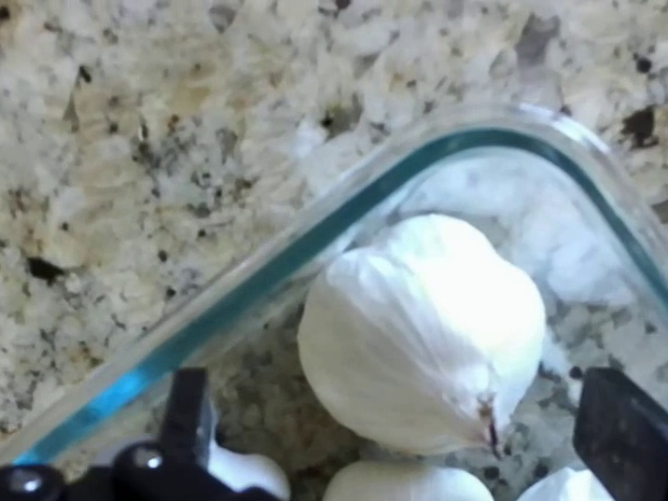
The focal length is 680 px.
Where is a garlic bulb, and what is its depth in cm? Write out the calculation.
Position in the image: (421, 325)
Endpoints: (320, 277), (525, 391)
Span in pixels = √((525 − 320)² + (391 − 277)²) = 235 px
Physical span ≈ 5.6 cm
Distance from the camera = focal length × physical span ÷ span in pixels = 680 × 5.6 ÷ 235 = 16.2 cm
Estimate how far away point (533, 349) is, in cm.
16.5
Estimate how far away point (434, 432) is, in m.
0.159
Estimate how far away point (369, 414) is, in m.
0.165
